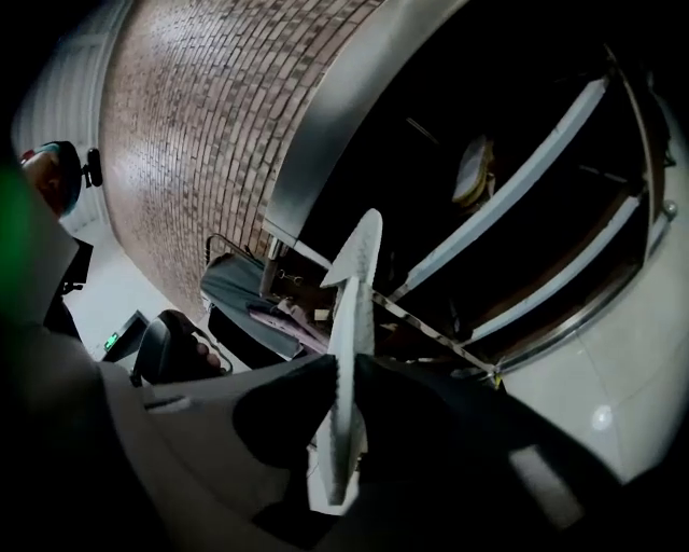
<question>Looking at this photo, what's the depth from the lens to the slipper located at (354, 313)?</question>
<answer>Roughly 114 millimeters.</answer>
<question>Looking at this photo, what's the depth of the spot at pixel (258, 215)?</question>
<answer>Roughly 792 millimeters.</answer>
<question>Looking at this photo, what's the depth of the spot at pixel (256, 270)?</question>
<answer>Roughly 836 millimeters.</answer>
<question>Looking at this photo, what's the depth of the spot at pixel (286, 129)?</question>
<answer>Roughly 529 millimeters.</answer>
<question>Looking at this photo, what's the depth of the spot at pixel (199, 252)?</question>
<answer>Roughly 1081 millimeters.</answer>
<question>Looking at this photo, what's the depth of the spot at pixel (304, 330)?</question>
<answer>Roughly 586 millimeters.</answer>
